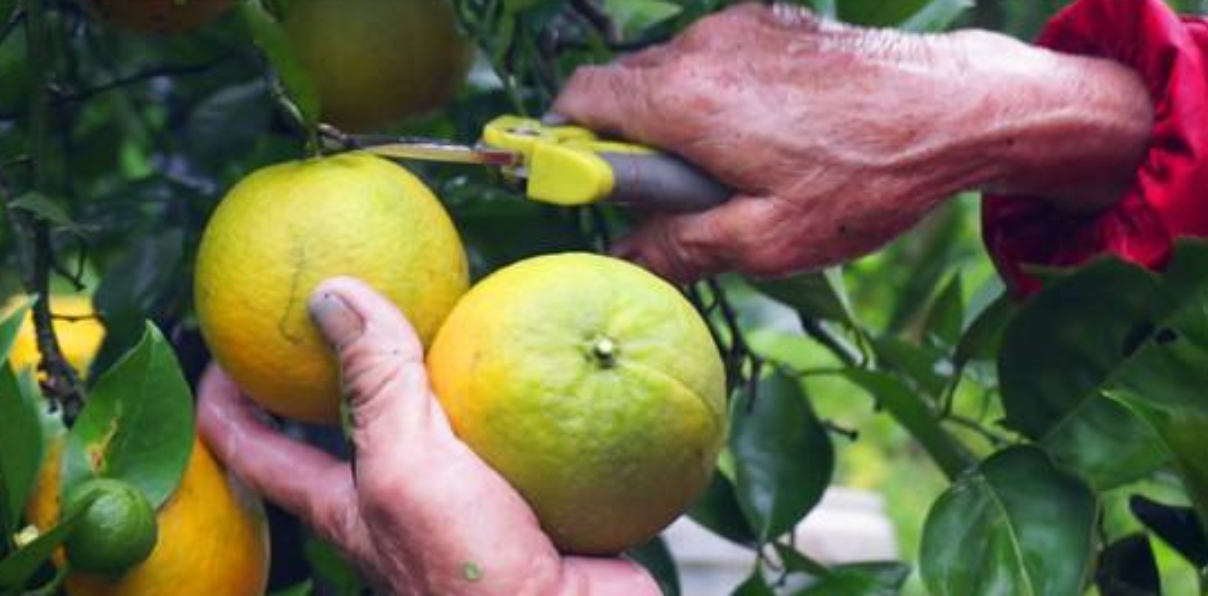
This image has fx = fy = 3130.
1. the yellow-green orange near column 586, row 395, width
Report lengths in inches. No need to be exact. Just the number.
3
2. the small green fruit near column 110, row 527, width
Report lengths in inches. No need to be exact. Just the number.
1
3. Using depth, how far is the yellow-green orange near column 586, row 395 from the green leaf near column 1083, row 368? Report lengths in inches. No need to be exact. Just the number.
9
4. Estimate the distance that separates the small green fruit near column 110, row 527 and the pruning shears near column 561, row 166. Report lengths in inches. No need to be exact. Just the number.
7
5. distance camera the green leaf near column 1083, row 368
Report lengths in inches. No need to be exact. Just the number.
40
6. Find the distance between the yellow-green orange near column 586, row 395 and the camera. Report lengths in inches. No need to be exact. Just the number.
33
7. What's the camera depth reading for the pruning shears? Report lengths in inches. No need to be exact. Just the number.
37
